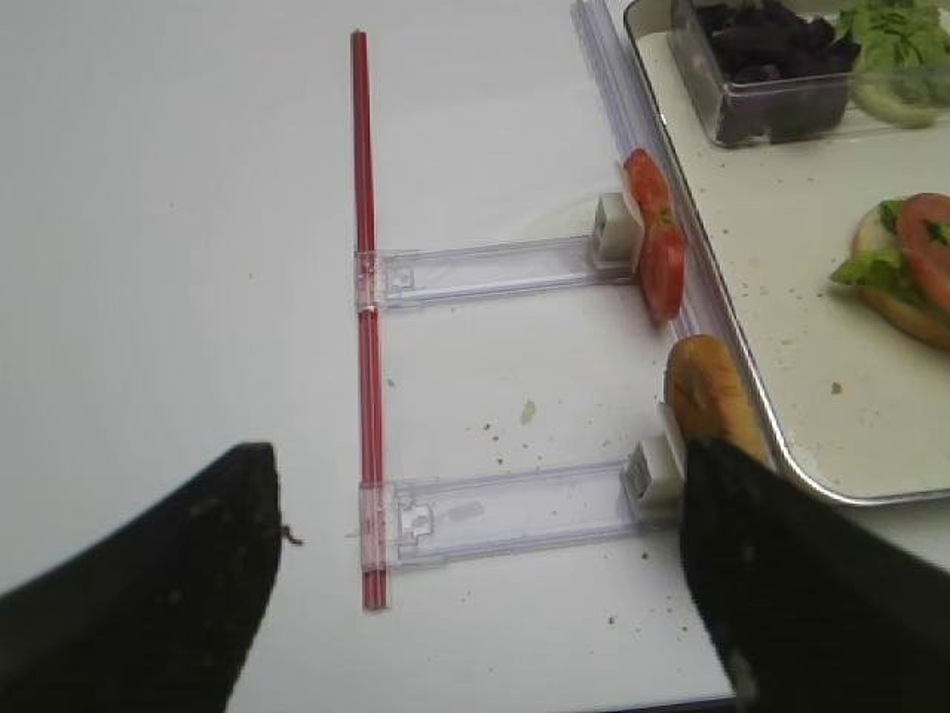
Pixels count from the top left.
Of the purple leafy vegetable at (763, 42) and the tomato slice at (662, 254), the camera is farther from the purple leafy vegetable.
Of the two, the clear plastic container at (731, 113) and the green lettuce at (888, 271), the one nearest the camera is the green lettuce.
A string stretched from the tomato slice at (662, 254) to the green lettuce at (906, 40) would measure 10.7 in.
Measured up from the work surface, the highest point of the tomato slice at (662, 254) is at 2.1 in.
